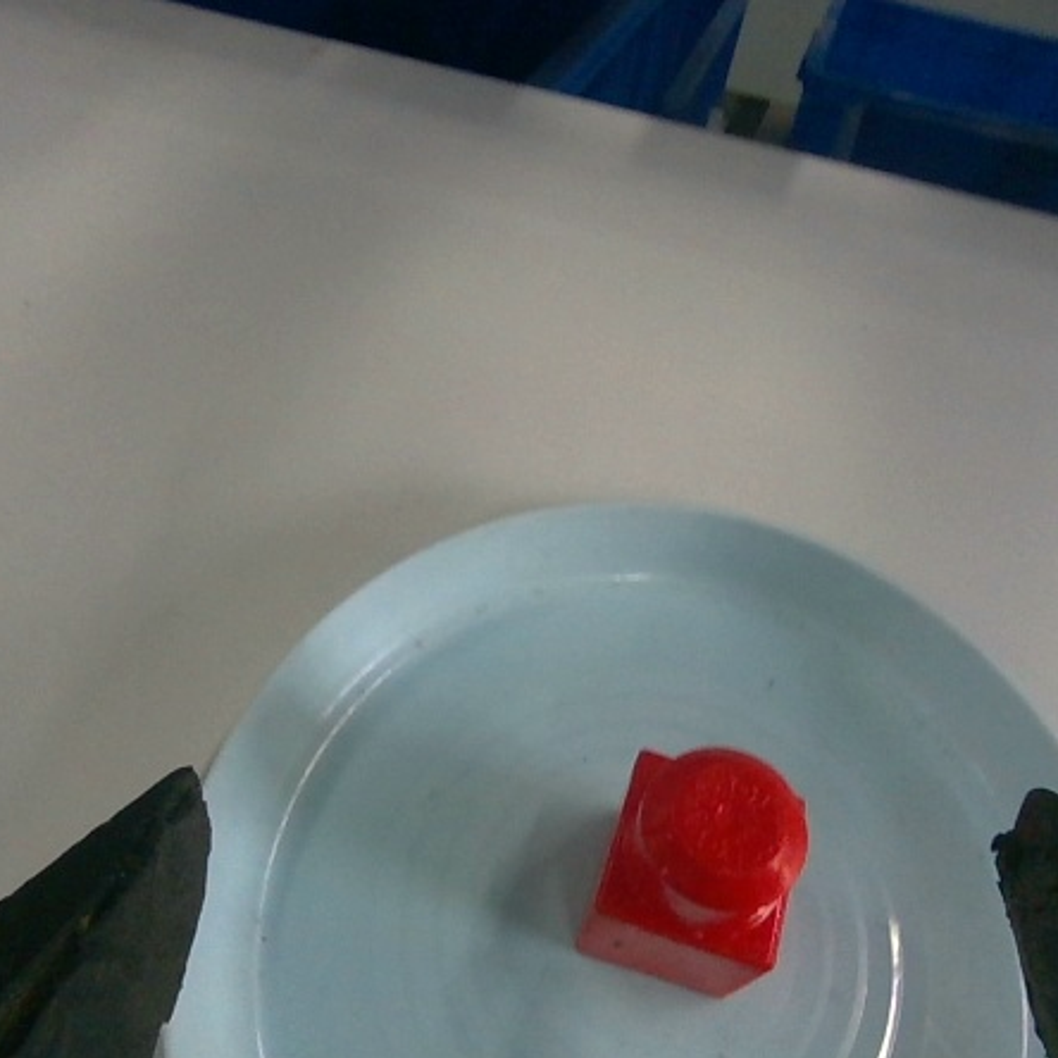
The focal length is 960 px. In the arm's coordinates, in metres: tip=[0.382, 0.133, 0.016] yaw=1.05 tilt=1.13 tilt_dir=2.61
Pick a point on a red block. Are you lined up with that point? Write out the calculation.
Red block: at (701, 863)
Going straight down, the gripper lands at: (556, 1008)
Error right in the image ≈ 0.020 m
Error up in the image ≈ 0.011 m
Image right, in the arm's axes = (cos(yaw), sin(yaw)) = (cos(1.05), sin(1.05)) = (0.498, 0.867)
Image up, in the arm's axes = (-sin(yaw), cos(yaw)) = (-0.867, 0.498)
Move = error right × image right + error up × image up = 0.020 × (0.498, 0.867) + 0.011 × (-0.867, 0.498) = (0.000, 0.023) m
Goal = tip + move = (0.382, 0.133) + (0.000, 0.023) = (0.382, 0.156) m
Length of the move = √(0.000² + 0.023²) = 0.023 m
Lined up (within 0.02 m)? 0.023 ≥ 0.02, so no
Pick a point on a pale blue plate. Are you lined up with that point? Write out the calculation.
Pale blue plate: at (434, 787)
Going straight down, the gripper lands at: (556, 1008)
Error right in the image ≈ -0.027 m
Error up in the image ≈ 0.045 m
Image right, in the arm's axes = (cos(yaw), sin(yaw)) = (cos(1.05), sin(1.05)) = (0.498, 0.867)
Image up, in the arm's axes = (-sin(yaw), cos(yaw)) = (-0.867, 0.498)
Move = error right × image right + error up × image up = -0.027 × (0.498, 0.867) + 0.045 × (-0.867, 0.498) = (-0.052, -0.001) m
Goal = tip + move = (0.382, 0.133) + (-0.052, -0.001) = (0.330, 0.132) m
Length of the move = √((-0.052)² + (-0.001)²) = 0.052 m
Lined up (within 0.02 m)? 0.052 ≥ 0.02, so no
